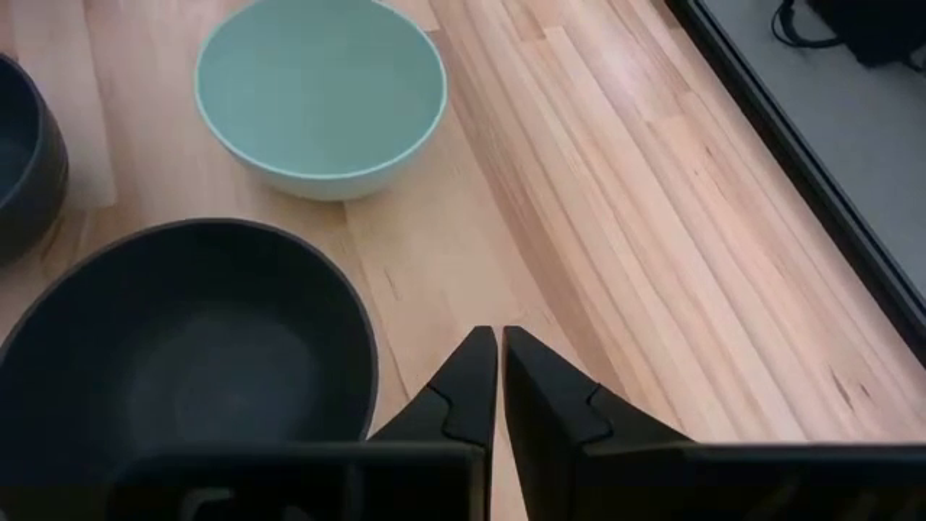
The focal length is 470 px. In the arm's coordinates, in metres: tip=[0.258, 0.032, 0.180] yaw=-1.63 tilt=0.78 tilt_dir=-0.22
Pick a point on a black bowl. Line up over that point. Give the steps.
Black bowl: pixel (44, 172)
Spot straight below the gripper: (425, 418)
Gap right in the picture: about -0.211 m
Gap up in the picture: about 0.113 m
Picture right, in the arm's axes = (cos(yaw), sin(yaw)) = (cos(-1.63), sin(-1.63)) = (-0.059, -0.998)
Picture up, in the arm's axes = (-sin(yaw), cos(yaw)) = (0.998, -0.059)
Move = gap right * picture right + gap up * picture up = -0.211 * (-0.059, -0.998) + 0.113 * (0.998, -0.059) = (0.125, 0.204) m
Target = tip + move = (0.258, 0.032) + (0.125, 0.204) = (0.383, 0.236) m
Distance to move = sqrt(0.125^2 + 0.204^2) = 0.239 m
Lined up before the move (within 0.02 m)? 0.239 >= 0.02, so no
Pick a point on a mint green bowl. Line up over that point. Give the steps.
Mint green bowl: pixel (323, 77)
Spot straight below the gripper: (425, 418)
Gap right in the picture: about -0.086 m
Gap up in the picture: about 0.236 m
Picture right, in the arm's axes = (cos(yaw), sin(yaw)) = (cos(-1.63), sin(-1.63)) = (-0.059, -0.998)
Picture up, in the arm's axes = (-sin(yaw), cos(yaw)) = (0.998, -0.059)
Move = gap right * picture right + gap up * picture up = -0.086 * (-0.059, -0.998) + 0.236 * (0.998, -0.059) = (0.241, 0.072) m
Target = tip + move = (0.258, 0.032) + (0.241, 0.072) = (0.499, 0.104) m
Distance to move = sqrt(0.241^2 + 0.072^2) = 0.252 m
Lined up before the move (within 0.02 m)? 0.252 >= 0.02, so no
